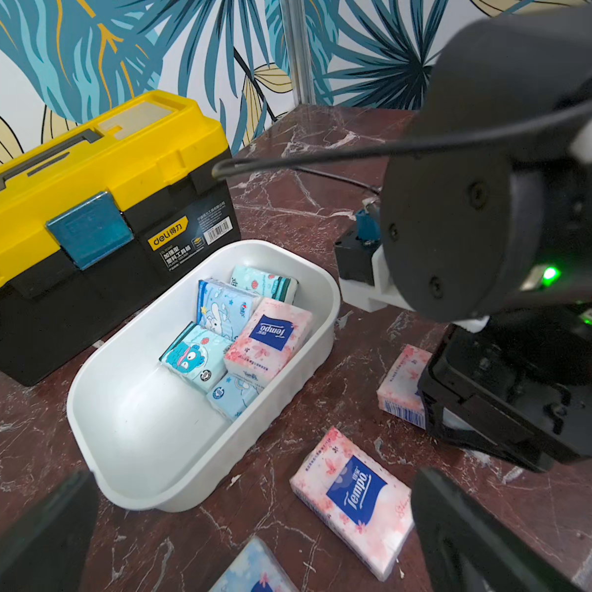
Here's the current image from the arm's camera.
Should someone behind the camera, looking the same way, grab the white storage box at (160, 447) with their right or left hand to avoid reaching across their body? left
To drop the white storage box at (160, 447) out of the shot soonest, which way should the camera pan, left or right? right
